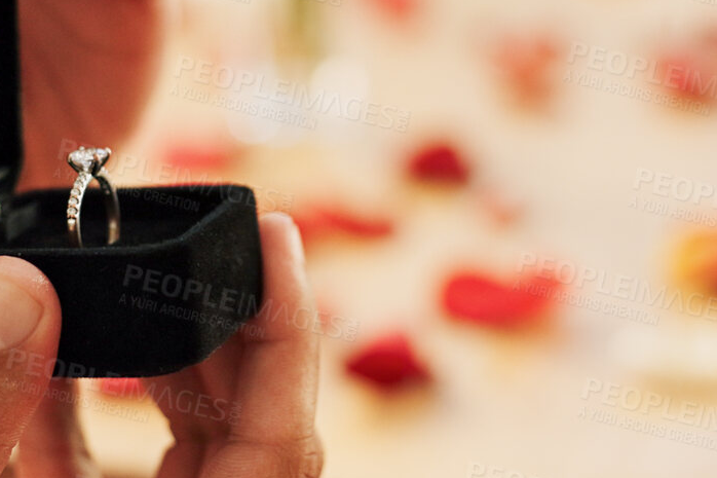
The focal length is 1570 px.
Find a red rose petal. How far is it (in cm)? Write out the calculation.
Location: (496, 299)
Opposite edges: (441, 299), (555, 299)
Apparent size = 555 - 441 = 114 px
Physical size ≈ 4.0 cm
Distance from the camera = focal length · physical size / apparent size = 1570 · 4.0 / 114 = 55.1 cm
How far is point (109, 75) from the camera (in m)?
0.502
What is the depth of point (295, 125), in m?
0.712
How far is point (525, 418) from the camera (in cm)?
49.3
